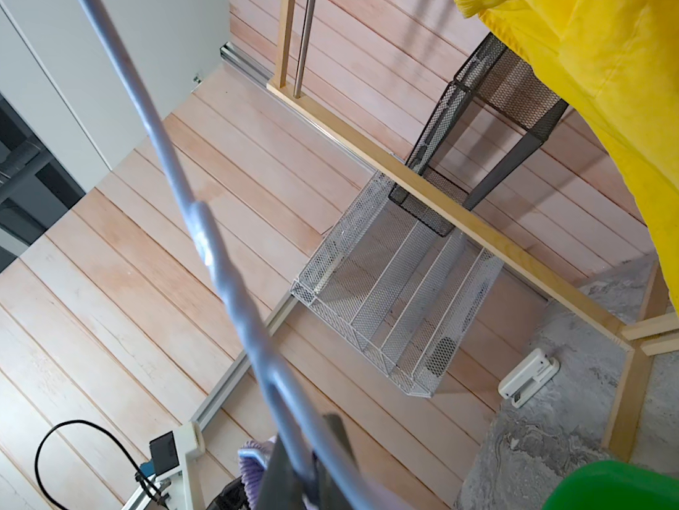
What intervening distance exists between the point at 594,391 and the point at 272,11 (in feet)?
2.816

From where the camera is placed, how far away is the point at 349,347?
2.885 ft

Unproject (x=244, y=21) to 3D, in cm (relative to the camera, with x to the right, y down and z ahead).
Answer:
(-22.5, -51.6, 91.2)

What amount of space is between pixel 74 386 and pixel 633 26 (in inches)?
36.70

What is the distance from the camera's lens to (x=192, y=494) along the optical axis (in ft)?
1.341

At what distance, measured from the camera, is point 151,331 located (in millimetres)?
834

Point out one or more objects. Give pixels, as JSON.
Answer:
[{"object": "blue wire hanger", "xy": [193, 218]}]

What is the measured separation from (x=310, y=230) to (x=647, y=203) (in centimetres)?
62.1

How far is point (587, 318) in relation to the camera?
56.3cm

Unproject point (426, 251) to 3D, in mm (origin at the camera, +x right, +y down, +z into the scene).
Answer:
(167, -11, 829)

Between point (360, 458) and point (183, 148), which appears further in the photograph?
point (183, 148)

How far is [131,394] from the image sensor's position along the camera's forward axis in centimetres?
79.8

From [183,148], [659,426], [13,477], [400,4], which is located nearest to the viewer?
[659,426]

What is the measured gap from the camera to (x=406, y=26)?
683 mm

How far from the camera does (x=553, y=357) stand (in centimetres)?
76.5

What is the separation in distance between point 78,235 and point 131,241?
0.372 feet

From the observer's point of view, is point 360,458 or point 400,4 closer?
point 400,4

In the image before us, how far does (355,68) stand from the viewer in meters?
0.823
